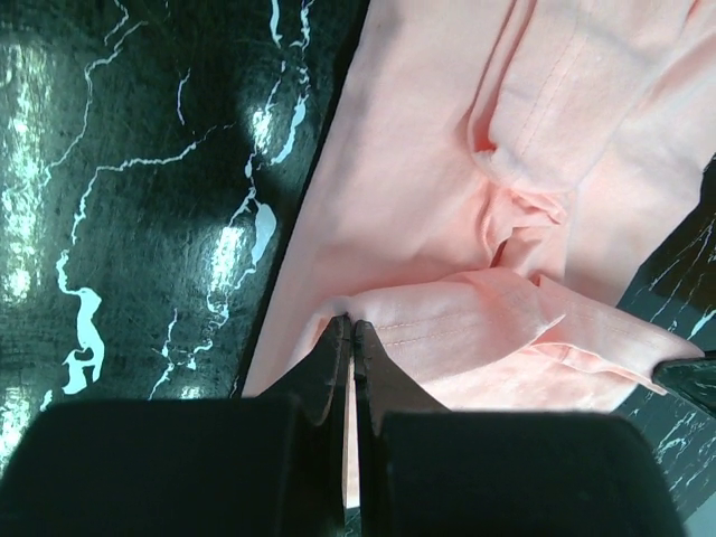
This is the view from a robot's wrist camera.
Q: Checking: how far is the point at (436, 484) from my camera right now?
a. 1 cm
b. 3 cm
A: b. 3 cm
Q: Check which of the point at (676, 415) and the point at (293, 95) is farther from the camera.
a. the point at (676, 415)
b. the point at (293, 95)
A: a. the point at (676, 415)
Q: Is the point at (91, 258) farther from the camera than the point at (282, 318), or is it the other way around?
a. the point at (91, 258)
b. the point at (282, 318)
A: b. the point at (282, 318)
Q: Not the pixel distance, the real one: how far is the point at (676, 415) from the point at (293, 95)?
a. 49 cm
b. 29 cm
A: a. 49 cm
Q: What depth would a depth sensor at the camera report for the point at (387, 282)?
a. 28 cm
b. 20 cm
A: b. 20 cm
